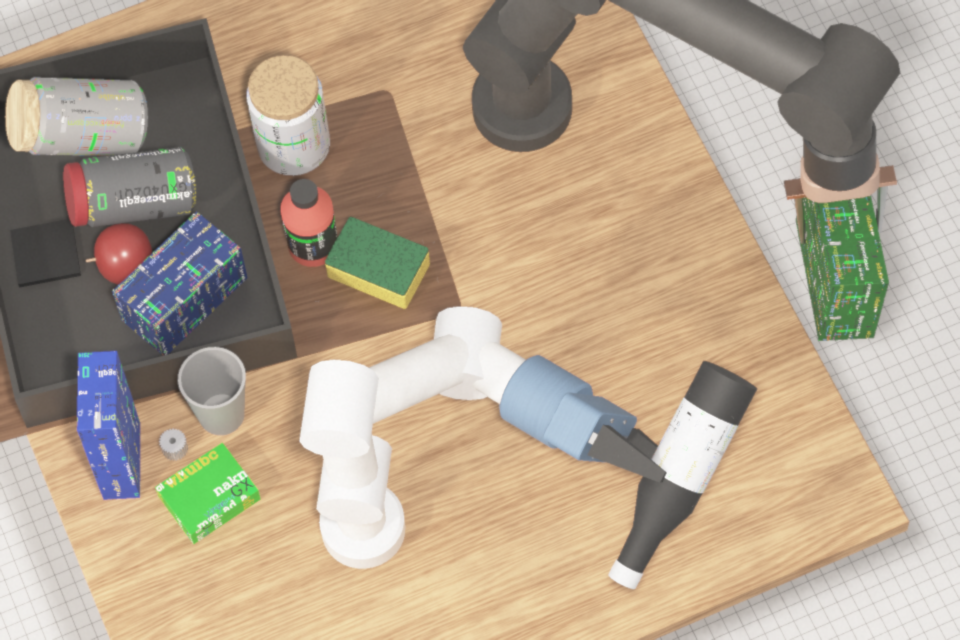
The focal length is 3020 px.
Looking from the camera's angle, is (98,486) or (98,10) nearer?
(98,486)

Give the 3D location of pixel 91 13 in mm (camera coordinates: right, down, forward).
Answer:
(-554, -437, 4310)

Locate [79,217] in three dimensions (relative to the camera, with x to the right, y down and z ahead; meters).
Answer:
(-0.432, -0.110, 3.256)

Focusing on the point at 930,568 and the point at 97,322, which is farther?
the point at 930,568

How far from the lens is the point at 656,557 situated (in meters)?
3.16

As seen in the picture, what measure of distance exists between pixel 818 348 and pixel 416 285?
3.015 feet

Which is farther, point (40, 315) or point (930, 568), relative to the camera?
point (930, 568)

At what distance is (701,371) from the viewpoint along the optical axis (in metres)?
2.94

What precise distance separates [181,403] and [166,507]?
0.401 ft

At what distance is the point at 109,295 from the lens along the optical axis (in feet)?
10.85

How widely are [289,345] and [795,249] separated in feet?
3.56

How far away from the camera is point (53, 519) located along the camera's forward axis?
3973mm

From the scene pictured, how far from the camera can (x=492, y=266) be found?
10.869ft

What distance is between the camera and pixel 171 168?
3272mm

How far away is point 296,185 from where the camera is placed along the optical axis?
3.22 m

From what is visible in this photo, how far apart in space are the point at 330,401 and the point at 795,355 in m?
0.62

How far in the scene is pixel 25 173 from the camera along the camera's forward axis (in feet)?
11.08
